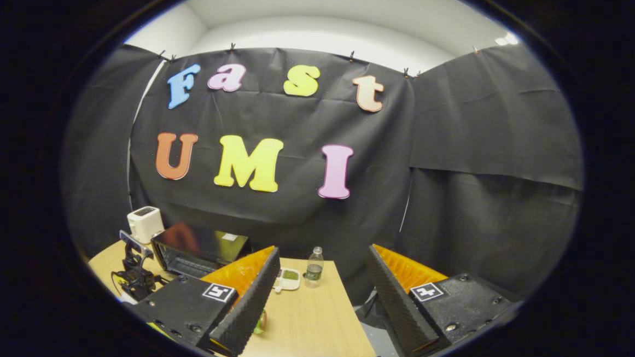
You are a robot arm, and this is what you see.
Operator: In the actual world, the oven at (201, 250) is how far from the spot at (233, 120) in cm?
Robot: 75.4
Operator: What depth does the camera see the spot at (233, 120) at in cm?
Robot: 83.7
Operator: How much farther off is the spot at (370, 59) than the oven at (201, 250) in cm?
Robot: 47.1
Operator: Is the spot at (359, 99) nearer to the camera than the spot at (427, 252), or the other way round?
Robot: spot at (427, 252)
